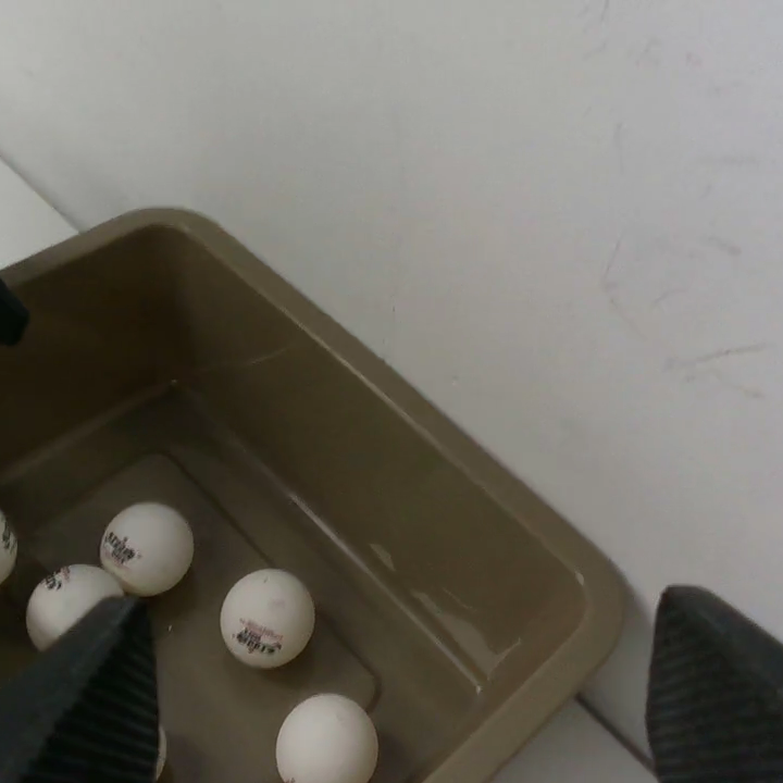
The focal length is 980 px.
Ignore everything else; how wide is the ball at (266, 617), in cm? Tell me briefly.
Edge to edge, the ball at (266, 617) spans 4.1 centimeters.
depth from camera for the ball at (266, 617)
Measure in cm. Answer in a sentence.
The estimated depth of the ball at (266, 617) from the camera is 40.5 centimeters.
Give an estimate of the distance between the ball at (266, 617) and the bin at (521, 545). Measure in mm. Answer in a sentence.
The real-world distance between the ball at (266, 617) and the bin at (521, 545) is approximately 108 millimeters.
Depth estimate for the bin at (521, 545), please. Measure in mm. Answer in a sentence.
Measured from the camera, the bin at (521, 545) is 392 millimeters away.
